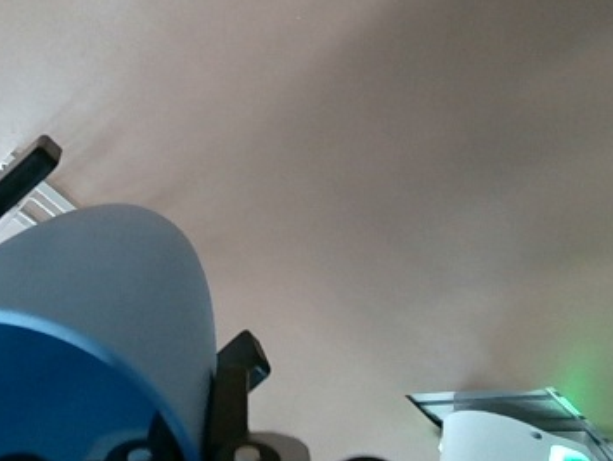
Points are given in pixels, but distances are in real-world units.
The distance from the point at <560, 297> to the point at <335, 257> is 199 millimetres.
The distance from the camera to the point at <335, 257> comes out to 644 millimetres.
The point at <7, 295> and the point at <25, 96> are 593 millimetres apart.
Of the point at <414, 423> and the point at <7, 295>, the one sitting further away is the point at <414, 423>.
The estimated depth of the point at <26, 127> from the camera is 697 millimetres.
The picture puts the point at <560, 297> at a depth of 551 millimetres.
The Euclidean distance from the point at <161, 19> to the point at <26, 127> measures 289 millimetres.
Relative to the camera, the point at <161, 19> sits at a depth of 488 millimetres.
